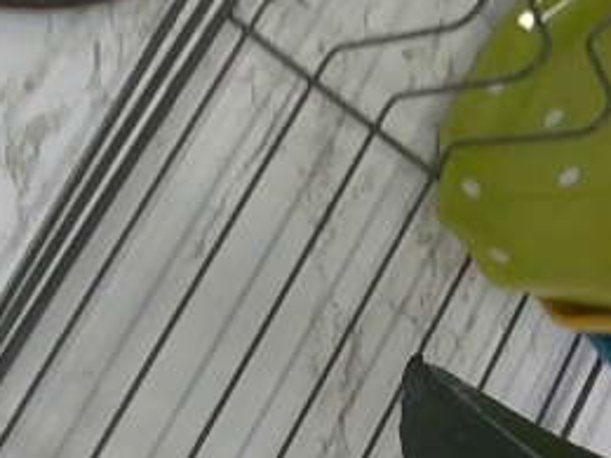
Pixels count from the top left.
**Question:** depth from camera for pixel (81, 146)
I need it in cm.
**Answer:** 32.4 centimetres

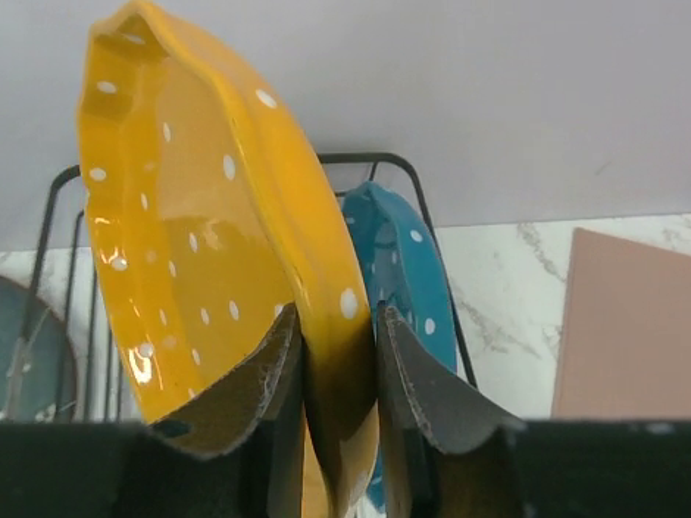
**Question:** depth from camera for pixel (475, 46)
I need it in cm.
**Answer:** 34.3 centimetres

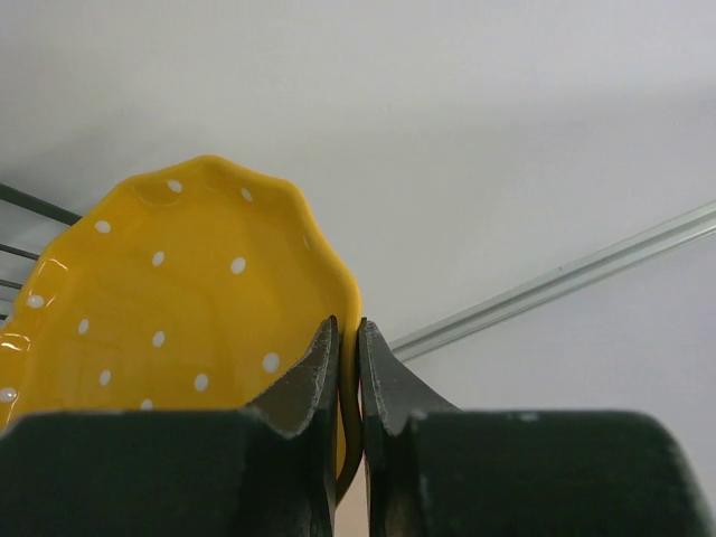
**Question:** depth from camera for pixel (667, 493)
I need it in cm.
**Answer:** 3.0 centimetres

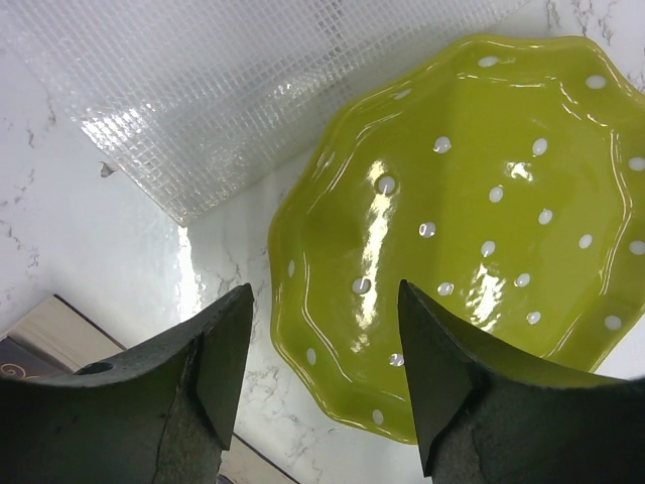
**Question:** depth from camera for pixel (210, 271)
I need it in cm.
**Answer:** 17.3 centimetres

